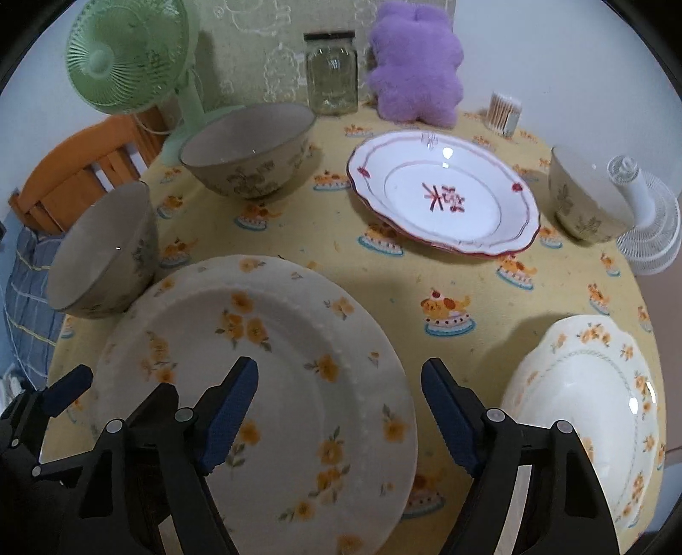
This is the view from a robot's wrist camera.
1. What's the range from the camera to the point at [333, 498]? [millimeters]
About 97 mm from the camera.
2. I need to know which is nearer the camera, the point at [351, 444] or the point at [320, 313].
The point at [351, 444] is nearer the lens.
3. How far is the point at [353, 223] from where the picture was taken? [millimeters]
Around 212 mm.
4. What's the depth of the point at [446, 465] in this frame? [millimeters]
Its depth is about 119 mm.
